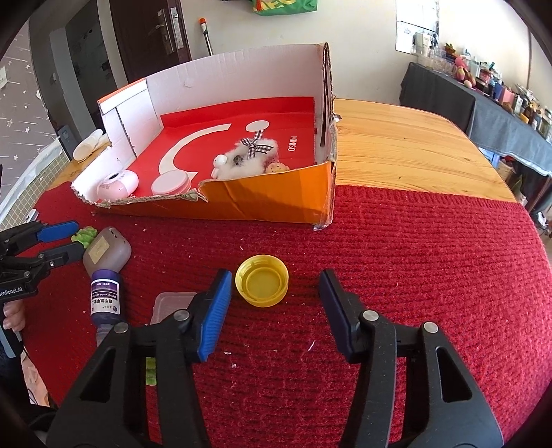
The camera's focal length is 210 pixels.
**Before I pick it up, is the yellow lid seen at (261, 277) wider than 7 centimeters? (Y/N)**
N

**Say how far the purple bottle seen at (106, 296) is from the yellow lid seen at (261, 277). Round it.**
Roughly 11 centimeters in a straight line.

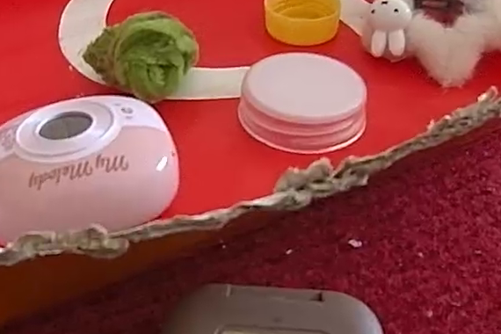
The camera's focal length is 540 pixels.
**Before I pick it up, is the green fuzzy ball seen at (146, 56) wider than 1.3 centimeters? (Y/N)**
Y

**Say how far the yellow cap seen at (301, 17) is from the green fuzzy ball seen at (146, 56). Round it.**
Roughly 8 centimeters in a straight line.

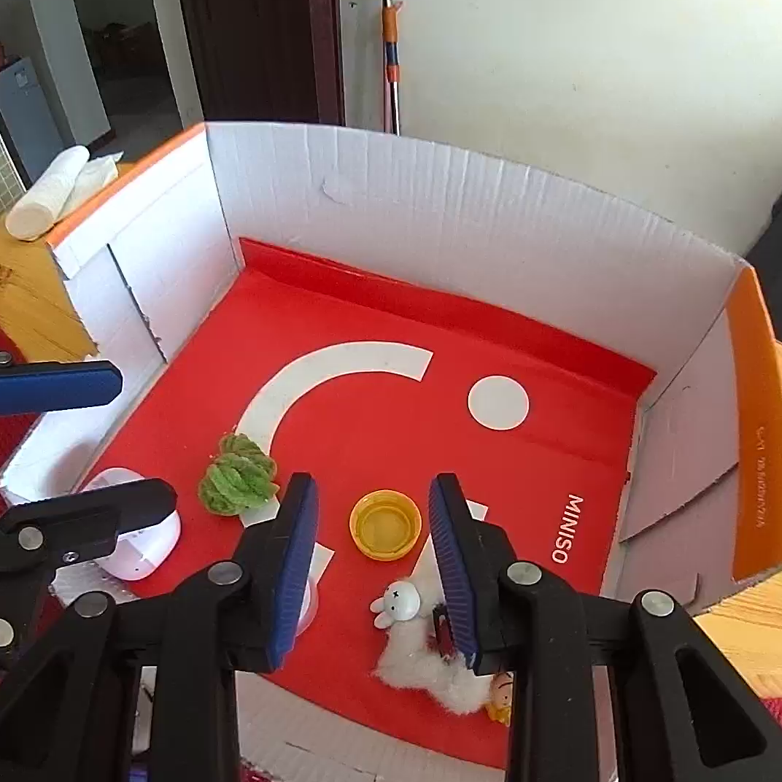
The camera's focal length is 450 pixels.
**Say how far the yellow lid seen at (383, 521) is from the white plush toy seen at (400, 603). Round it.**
Roughly 4 centimeters in a straight line.

